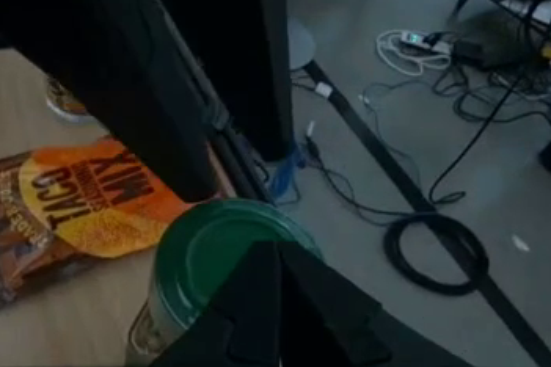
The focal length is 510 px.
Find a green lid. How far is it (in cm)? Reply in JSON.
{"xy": [211, 236], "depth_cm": 13.0}
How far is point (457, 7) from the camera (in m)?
2.506
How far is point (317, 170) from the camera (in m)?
1.610
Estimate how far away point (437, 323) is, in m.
1.338
